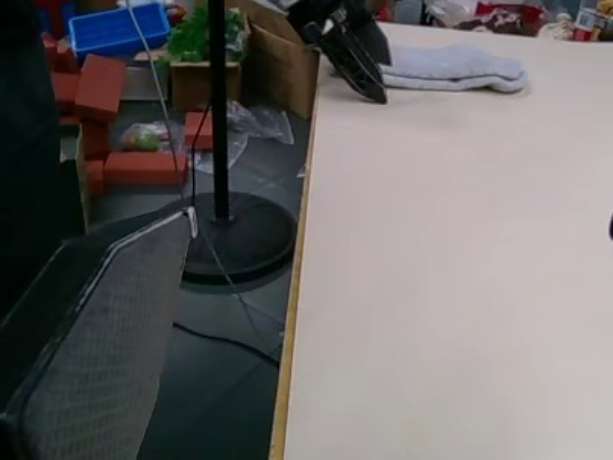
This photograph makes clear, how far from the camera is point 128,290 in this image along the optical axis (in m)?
0.081

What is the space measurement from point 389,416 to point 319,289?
75 millimetres

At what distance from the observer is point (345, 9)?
1.421ft

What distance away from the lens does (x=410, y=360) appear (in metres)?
0.239

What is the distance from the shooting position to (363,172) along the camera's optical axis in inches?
14.77

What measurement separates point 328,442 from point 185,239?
5.10 inches

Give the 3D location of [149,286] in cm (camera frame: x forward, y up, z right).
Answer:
(8.8, -0.8, -2.2)

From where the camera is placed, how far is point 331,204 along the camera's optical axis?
34.1 cm

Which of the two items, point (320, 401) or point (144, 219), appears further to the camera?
point (320, 401)

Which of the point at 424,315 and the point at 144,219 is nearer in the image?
the point at 144,219

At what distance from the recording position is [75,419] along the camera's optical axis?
67 millimetres

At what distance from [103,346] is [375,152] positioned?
339 mm

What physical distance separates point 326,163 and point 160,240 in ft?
0.979

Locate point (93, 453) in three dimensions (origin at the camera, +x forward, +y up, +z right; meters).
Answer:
(0.071, -0.024, -0.023)

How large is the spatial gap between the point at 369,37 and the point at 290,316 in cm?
27.8

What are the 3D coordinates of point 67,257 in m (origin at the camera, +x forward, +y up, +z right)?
(0.077, -0.003, -0.029)

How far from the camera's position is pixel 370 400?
0.224m

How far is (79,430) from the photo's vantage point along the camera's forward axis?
0.068 m

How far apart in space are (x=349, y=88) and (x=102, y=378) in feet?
1.481

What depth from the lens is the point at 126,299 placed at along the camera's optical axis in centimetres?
8.0
